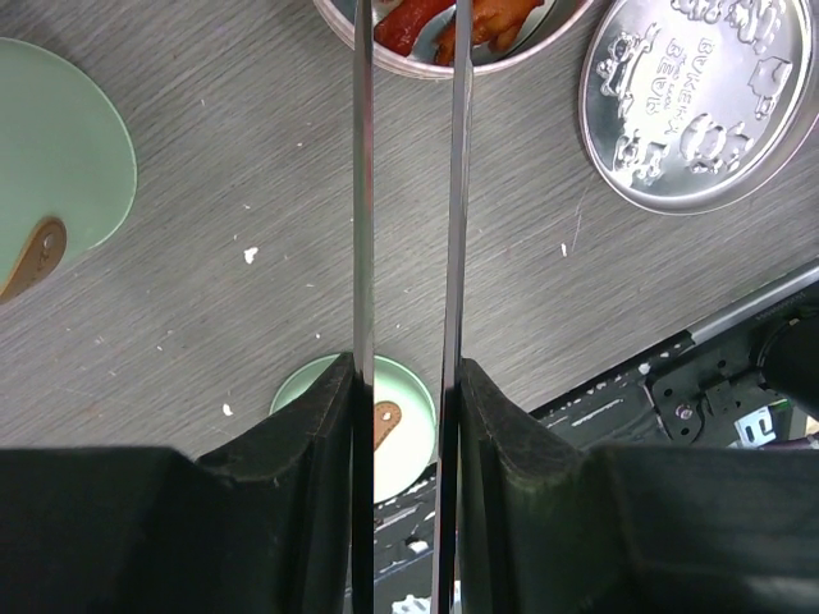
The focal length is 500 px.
Suppose a sheet of paper hides the photo's left half. Would most of the silver lid near <700, 99> be hidden?
=> no
Is this statement false or true: the food near <499, 19> is not to the right of the silver lid near <700, 99>?
=> true
If a wipe transition reveals the image starting from the right edge, is the gripper revealed before or after the food near <499, 19>?
=> after
